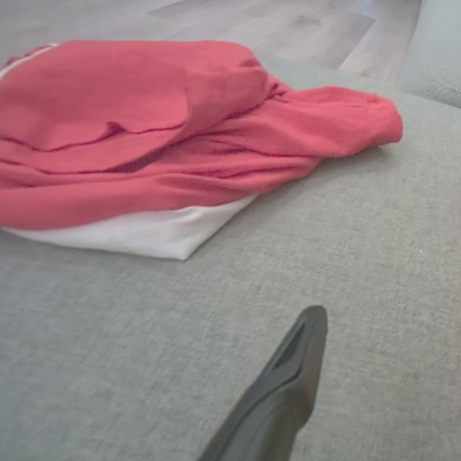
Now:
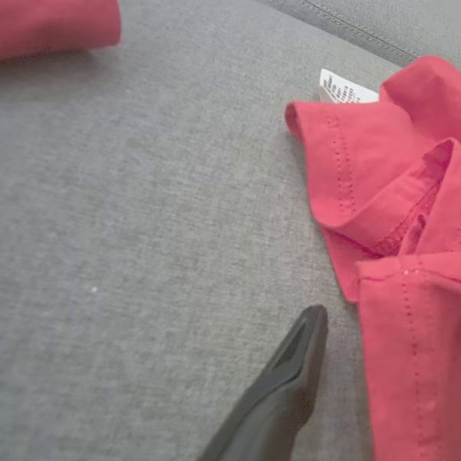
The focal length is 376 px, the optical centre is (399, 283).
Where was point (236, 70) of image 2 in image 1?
[445, 148]
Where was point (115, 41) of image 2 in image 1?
[398, 140]
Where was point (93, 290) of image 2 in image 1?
[419, 252]
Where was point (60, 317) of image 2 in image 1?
[410, 261]
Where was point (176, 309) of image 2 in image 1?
[453, 262]
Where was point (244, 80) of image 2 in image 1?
[451, 153]
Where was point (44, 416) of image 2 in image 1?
[415, 296]
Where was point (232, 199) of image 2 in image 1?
out of view
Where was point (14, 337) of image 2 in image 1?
[397, 267]
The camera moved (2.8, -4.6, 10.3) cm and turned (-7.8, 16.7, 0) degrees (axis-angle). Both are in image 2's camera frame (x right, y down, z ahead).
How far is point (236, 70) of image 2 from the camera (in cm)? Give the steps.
In image 1: (445, 148)
Lens distortion: too large to triangulate
Depth ≈ 17.0 cm
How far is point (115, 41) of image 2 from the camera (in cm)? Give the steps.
In image 1: (398, 140)
Lens distortion: too large to triangulate
Depth ≈ 12.7 cm
